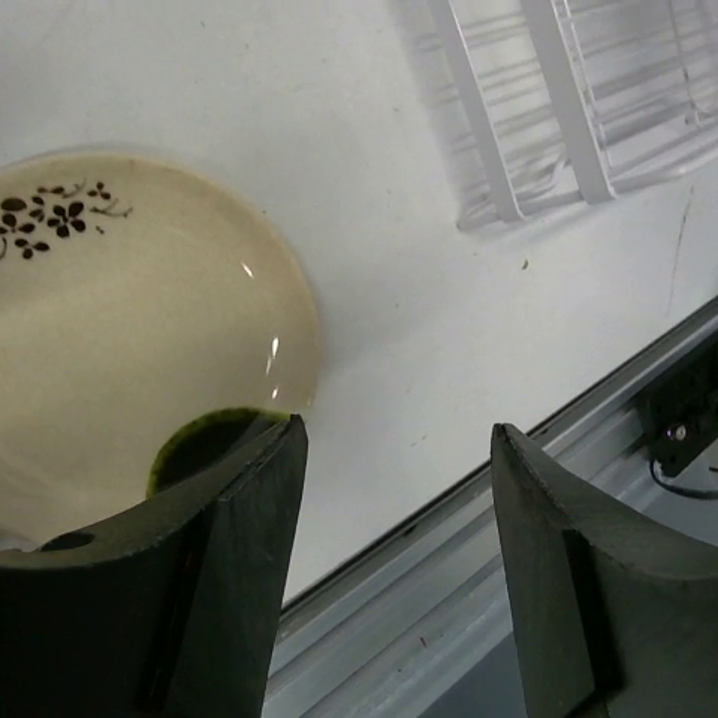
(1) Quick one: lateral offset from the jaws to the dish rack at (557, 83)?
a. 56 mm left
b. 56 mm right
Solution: b.
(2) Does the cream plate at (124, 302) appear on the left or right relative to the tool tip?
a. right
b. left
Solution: b.
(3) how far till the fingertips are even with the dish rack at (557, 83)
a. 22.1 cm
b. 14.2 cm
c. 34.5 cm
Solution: b.
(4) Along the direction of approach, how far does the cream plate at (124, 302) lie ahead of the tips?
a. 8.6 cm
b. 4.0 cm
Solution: a.
